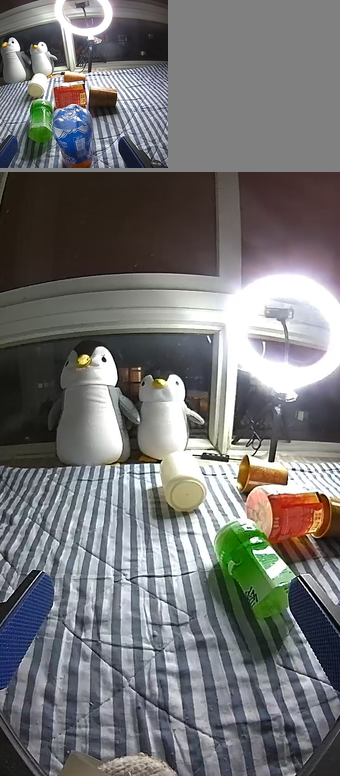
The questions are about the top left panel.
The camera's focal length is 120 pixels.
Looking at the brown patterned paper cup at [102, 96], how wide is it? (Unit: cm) I'd estimate 5.9 centimeters.
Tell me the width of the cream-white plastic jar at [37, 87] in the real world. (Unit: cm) 7.0 centimeters or so.
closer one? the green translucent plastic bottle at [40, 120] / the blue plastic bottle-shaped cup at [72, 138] Going with the blue plastic bottle-shaped cup.
